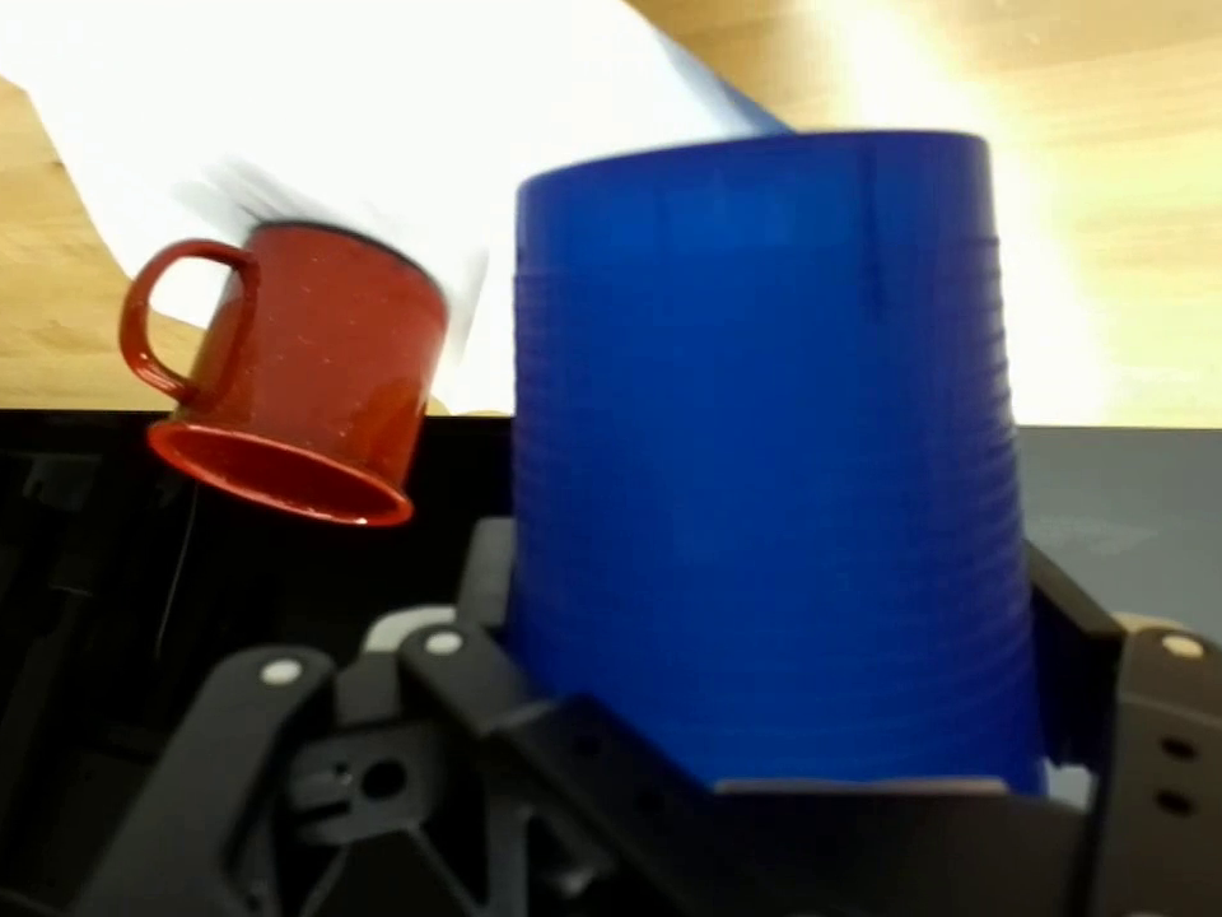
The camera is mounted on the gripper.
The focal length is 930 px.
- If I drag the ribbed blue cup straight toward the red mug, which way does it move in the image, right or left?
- left
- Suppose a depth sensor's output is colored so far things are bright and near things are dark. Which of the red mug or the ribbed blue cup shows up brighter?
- the red mug
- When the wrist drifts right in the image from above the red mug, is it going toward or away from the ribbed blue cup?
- toward
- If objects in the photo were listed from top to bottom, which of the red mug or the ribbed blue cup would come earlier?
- the red mug
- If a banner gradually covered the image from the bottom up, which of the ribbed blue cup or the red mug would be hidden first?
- the ribbed blue cup
